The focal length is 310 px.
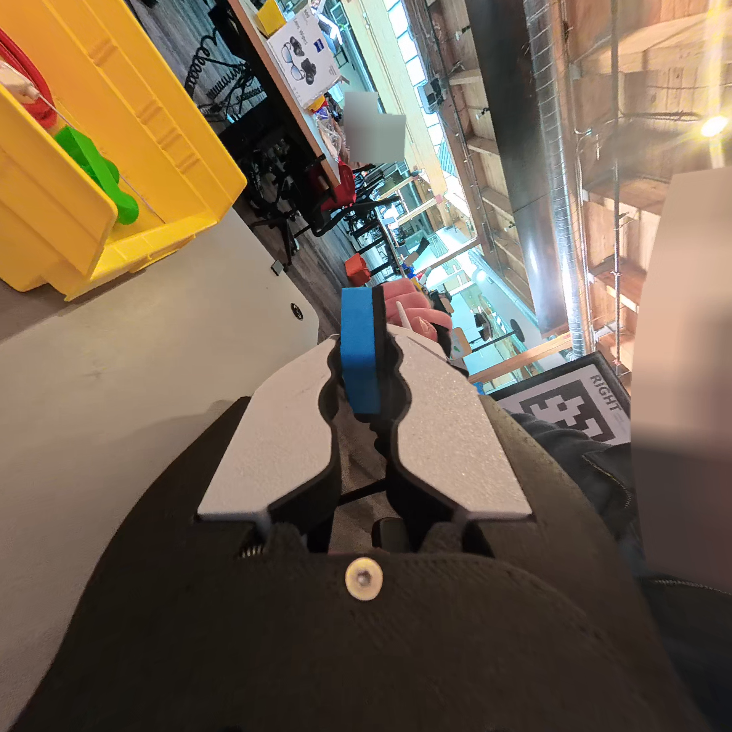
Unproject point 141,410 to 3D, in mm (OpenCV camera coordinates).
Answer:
(-165, 32, 226)

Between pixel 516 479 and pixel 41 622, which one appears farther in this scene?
pixel 41 622

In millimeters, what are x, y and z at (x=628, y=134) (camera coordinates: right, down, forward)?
(2682, -2363, 3134)

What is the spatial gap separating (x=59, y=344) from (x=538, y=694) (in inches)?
10.85

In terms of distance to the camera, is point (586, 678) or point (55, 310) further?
point (55, 310)

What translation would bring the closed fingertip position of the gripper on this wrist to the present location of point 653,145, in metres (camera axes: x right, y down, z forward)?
(2.791, -2.134, 2.837)

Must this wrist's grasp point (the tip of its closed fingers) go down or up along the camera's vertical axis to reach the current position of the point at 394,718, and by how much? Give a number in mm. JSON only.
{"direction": "down", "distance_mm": 53}

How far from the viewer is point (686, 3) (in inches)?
90.00

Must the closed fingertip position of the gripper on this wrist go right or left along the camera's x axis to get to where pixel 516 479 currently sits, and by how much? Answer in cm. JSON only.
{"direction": "right", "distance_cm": 3.3}

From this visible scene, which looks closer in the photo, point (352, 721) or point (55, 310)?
point (352, 721)

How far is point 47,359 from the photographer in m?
0.19

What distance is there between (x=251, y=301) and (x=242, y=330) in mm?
69

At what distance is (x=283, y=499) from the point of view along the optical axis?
0.07m

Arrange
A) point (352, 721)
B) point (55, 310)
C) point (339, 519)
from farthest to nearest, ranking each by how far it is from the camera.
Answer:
point (339, 519), point (55, 310), point (352, 721)

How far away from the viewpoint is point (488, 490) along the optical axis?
0.218 feet

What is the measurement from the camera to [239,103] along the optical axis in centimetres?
279.4

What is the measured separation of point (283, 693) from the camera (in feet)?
0.13

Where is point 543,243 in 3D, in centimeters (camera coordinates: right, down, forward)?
(249.6, -172.9, 431.9)

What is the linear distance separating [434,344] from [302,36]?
5.700ft

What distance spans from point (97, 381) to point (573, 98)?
477.7cm

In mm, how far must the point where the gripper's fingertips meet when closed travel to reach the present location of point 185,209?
312

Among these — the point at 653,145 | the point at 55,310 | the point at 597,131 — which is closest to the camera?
the point at 55,310

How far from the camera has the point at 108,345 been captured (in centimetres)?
22.5

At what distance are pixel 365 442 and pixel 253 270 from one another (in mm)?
2056

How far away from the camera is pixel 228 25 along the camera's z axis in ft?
3.88

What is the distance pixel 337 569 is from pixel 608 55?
14.084ft

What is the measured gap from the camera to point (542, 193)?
3.88 metres
